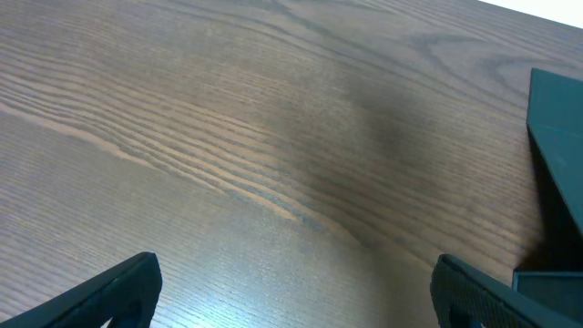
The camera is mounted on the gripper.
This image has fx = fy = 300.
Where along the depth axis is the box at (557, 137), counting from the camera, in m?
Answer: 0.314 m
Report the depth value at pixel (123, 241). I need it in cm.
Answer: 27.5 cm
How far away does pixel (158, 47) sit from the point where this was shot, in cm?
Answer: 34.9 cm
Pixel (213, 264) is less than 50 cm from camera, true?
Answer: Yes
